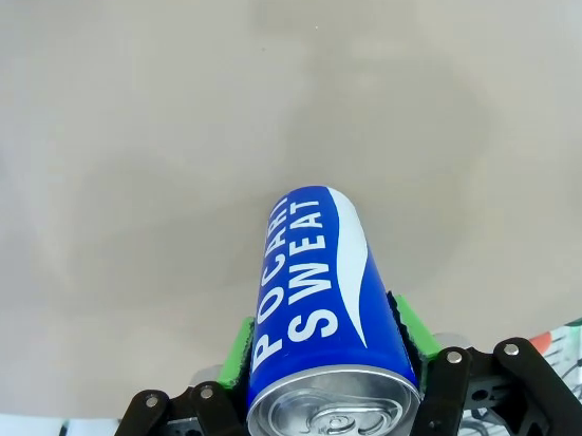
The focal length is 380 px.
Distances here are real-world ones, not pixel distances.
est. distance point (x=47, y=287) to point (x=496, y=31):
0.340 m
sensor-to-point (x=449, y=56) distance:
0.180 m
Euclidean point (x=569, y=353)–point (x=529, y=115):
0.460 m
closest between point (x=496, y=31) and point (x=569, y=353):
point (x=496, y=31)
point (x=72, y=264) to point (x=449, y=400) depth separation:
0.152 m
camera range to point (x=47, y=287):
0.241 m
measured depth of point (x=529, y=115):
0.192 m
